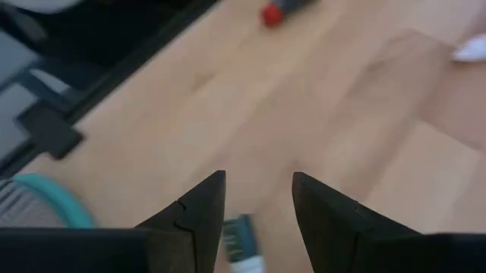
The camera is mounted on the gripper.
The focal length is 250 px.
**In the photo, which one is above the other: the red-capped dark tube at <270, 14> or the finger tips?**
the red-capped dark tube at <270, 14>

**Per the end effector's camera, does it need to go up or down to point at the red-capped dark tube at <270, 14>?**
up

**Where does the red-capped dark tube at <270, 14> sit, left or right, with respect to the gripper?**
right

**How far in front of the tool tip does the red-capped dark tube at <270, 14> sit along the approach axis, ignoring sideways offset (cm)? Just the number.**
13.5

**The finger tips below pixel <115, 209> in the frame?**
no

